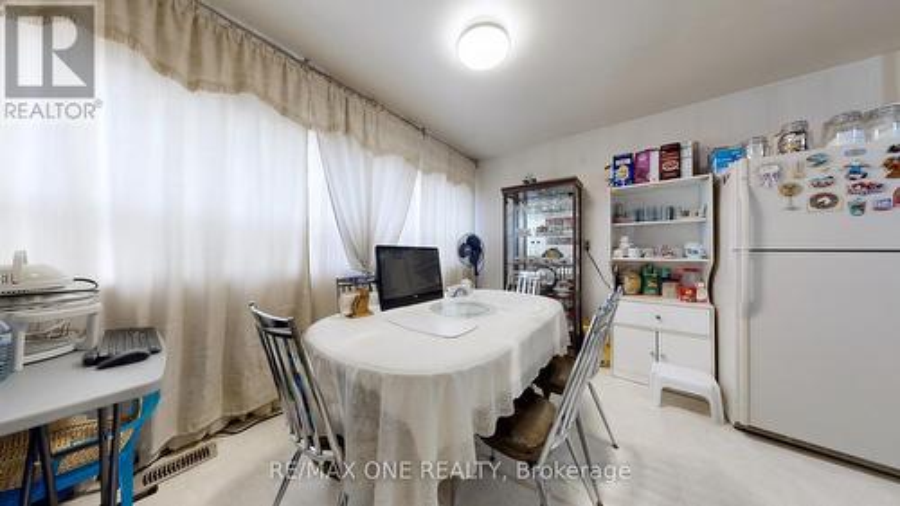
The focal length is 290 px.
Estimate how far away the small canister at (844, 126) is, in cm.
158.6
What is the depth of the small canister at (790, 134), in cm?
178.2
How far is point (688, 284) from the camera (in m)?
2.447
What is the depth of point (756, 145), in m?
1.989
